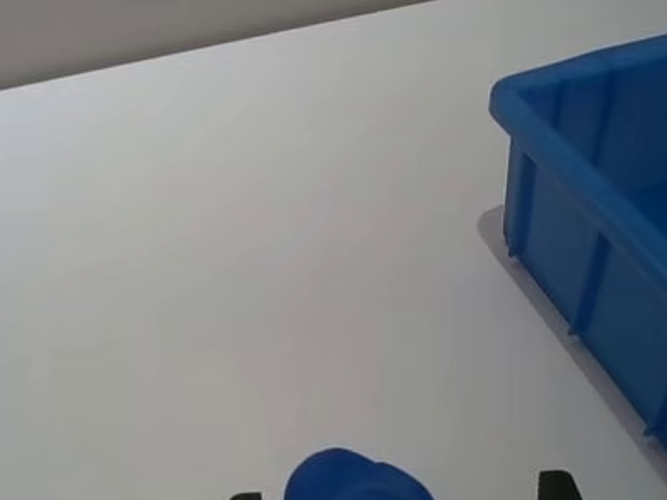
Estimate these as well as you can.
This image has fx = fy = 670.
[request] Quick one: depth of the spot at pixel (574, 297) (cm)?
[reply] 24 cm
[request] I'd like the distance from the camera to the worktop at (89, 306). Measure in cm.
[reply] 28 cm
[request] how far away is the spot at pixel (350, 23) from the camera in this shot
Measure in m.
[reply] 0.44 m
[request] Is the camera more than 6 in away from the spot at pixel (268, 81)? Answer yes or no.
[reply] yes
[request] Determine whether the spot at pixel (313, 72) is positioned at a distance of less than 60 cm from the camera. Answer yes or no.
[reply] yes
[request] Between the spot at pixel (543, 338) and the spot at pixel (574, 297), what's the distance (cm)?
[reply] 2 cm
